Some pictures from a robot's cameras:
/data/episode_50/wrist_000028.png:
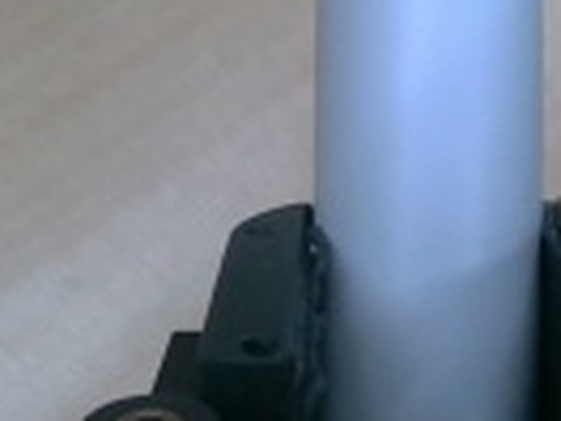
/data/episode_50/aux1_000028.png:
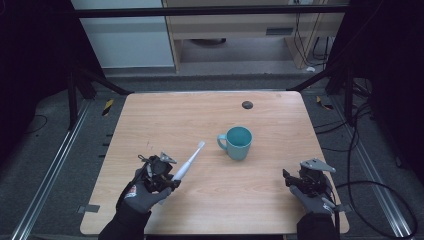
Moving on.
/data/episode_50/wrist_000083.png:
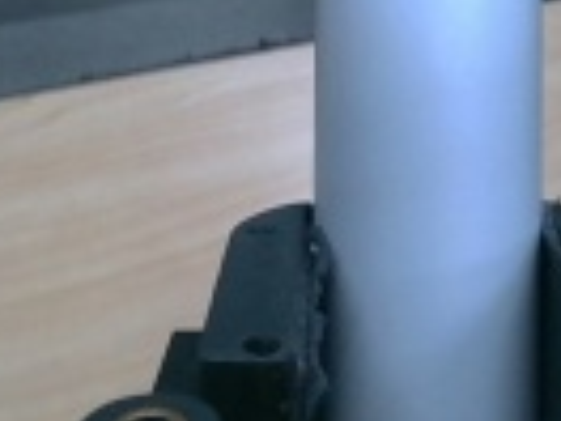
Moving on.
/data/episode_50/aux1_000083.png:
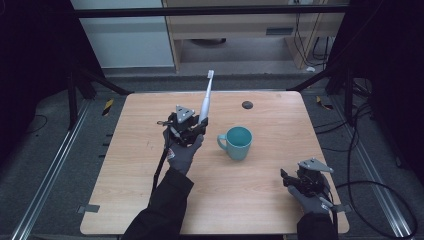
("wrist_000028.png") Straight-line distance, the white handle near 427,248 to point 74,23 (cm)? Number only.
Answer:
12.4
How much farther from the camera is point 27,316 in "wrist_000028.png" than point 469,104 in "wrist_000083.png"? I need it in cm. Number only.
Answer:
8.9
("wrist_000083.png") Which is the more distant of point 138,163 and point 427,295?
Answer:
point 138,163
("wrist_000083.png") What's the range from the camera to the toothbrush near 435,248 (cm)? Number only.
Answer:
9.0
